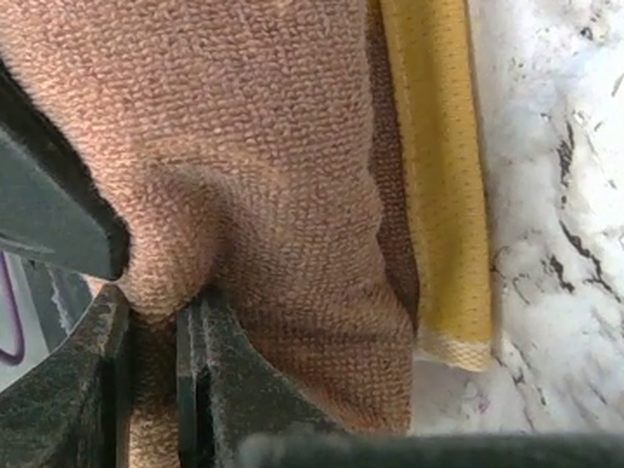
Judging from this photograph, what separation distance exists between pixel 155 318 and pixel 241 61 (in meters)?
0.05

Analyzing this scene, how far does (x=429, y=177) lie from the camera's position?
0.15m

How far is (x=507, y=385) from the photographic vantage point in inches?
6.10

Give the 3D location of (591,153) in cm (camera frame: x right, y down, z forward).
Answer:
(4.5, -1.3, 13.0)

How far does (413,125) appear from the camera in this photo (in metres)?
0.15

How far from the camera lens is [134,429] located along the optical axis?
0.424 feet

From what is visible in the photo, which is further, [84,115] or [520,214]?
[520,214]

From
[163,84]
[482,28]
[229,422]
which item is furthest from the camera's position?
[482,28]

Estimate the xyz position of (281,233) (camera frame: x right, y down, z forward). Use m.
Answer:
(-0.006, 0.000, 0.131)

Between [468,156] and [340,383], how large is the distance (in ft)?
0.16

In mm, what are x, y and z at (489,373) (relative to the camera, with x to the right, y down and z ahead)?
(34, 28, 158)

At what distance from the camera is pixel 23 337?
19.69 inches

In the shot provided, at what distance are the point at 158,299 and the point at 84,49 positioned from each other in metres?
0.04

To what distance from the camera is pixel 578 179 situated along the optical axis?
5.25 inches

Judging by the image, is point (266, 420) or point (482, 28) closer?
point (266, 420)

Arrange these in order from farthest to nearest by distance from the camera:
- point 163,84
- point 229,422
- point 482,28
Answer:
point 482,28
point 163,84
point 229,422

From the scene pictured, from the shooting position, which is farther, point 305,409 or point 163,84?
point 163,84

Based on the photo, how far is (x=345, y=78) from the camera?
0.412ft

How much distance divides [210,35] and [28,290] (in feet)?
1.32

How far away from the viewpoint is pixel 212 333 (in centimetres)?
11.0

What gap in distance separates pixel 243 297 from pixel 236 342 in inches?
1.23

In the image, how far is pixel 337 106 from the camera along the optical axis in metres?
0.13

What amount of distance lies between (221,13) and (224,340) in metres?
0.05
